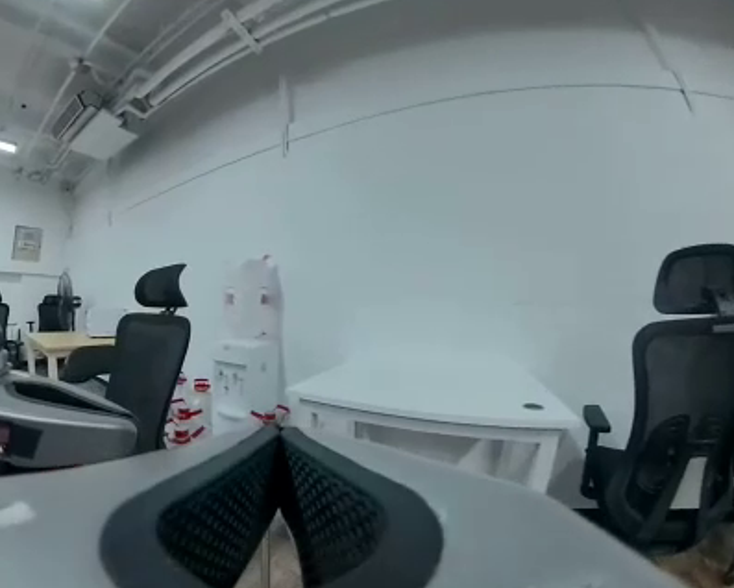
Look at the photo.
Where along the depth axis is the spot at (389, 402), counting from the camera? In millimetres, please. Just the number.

842

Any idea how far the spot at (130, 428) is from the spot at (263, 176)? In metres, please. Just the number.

1.857

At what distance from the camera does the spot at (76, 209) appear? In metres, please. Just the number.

2.738

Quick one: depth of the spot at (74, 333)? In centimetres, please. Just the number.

154.8

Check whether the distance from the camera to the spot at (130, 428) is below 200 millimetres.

Yes

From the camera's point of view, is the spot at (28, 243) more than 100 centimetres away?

Yes

